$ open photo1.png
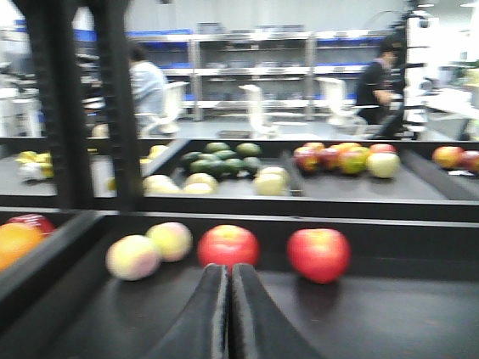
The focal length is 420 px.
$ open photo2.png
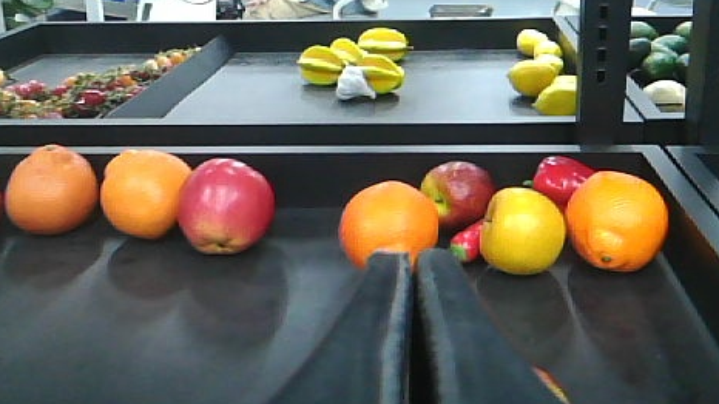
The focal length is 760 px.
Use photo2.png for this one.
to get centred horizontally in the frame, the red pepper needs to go left.
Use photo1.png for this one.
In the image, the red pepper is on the left.
